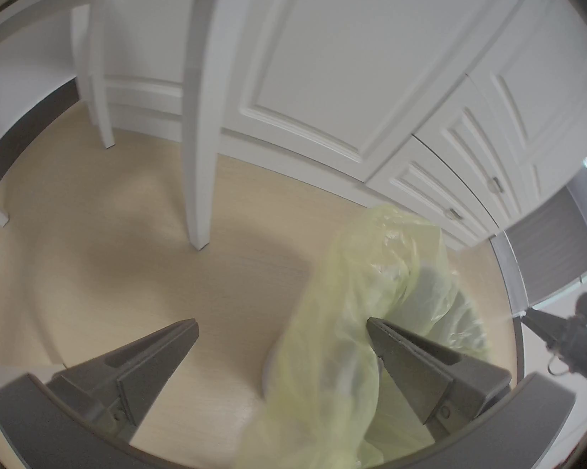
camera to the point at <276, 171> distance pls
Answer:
The camera is 48.4 cm from the point at <276, 171>.
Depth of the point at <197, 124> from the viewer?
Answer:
Close to 11.6 cm.
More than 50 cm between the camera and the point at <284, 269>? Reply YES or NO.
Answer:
NO
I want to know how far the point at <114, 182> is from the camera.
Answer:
I'd say 27.4 cm.
